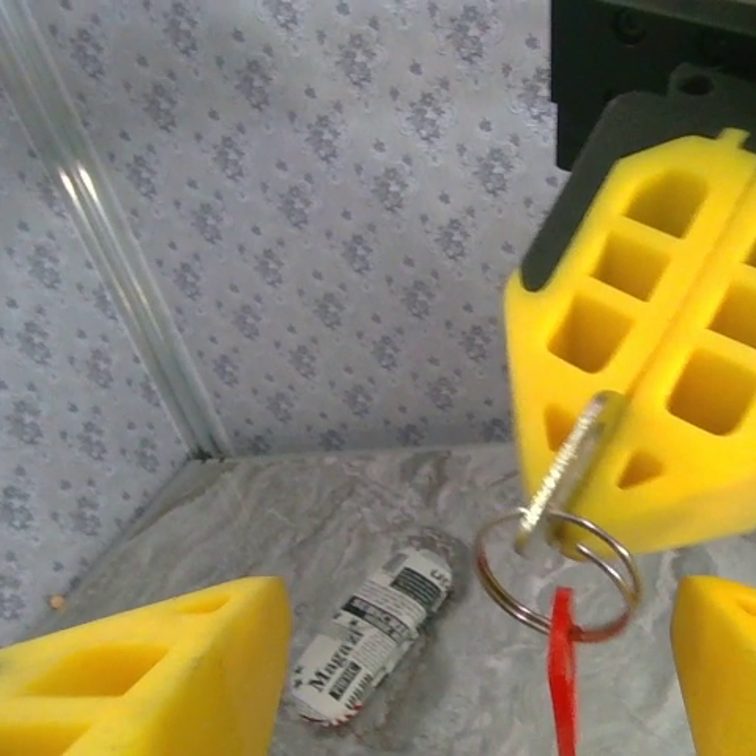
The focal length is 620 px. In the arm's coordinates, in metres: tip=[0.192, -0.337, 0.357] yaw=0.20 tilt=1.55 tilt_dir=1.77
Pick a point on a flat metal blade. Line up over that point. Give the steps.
Flat metal blade: pixel (566, 465)
Spot straight below the gripper: below the image
Error right in the image ~ 0.017 m
Error up in the image ~ -0.003 m
Image right, in the arm's axes = (cos(yaw), sin(yaw)) = (cos(0.20), sin(0.20)) = (0.980, 0.199)
Image up, in the arm's axes = (-sin(yaw), cos(yaw)) = (-0.199, 0.980)
Move = error right * image right + error up * image up = 0.017 * (0.980, 0.199) + (-0.003) * (-0.199, 0.980) = (0.017, 0.000) m
New position = tip + move = (0.192, -0.337) + (0.017, 0.000) = (0.209, -0.337) m
Distance to move = sqrt(0.017**2 + 0.000**2) = 0.017 m
Lined up to begin with (within 0.02 m)? 0.017 < 0.02, so yes
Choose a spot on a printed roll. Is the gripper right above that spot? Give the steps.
Printed roll: pixel (372, 624)
Spot straight below the gripper: below the image
Error right in the image ~ -0.148 m
Error up in the image ~ 0.275 m
Image right, in the arm's axes = (cos(yaw), sin(yaw)) = (cos(0.20), sin(0.20)) = (0.980, 0.199)
Image up, in the arm's axes = (-sin(yaw), cos(yaw)) = (-0.199, 0.980)
Move = error right * image right + error up * image up = -0.148 * (0.980, 0.199) + 0.275 * (-0.199, 0.980) = (-0.200, 0.240) m
New position = tip + move = (0.192, -0.337) + (-0.200, 0.240) = (-0.008, -0.097) m
Distance to move = sqrt((-0.200)**2 + 0.240**2) = 0.312 m
Lined up (within 0.02 m)? 0.312 >= 0.02, so no
